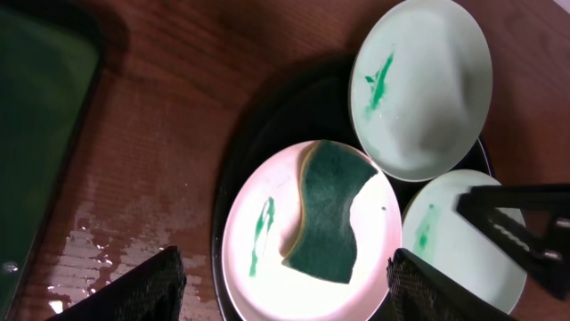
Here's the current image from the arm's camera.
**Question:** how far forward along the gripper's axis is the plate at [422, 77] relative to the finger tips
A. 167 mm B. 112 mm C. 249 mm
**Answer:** C

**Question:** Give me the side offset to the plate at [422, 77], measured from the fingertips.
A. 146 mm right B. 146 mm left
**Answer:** A

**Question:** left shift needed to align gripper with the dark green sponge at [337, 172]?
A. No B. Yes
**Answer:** A

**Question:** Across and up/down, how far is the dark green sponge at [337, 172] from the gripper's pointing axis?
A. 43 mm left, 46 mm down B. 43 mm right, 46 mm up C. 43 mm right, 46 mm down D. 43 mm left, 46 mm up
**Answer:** C

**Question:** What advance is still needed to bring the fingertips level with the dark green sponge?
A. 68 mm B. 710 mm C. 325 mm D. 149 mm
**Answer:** D

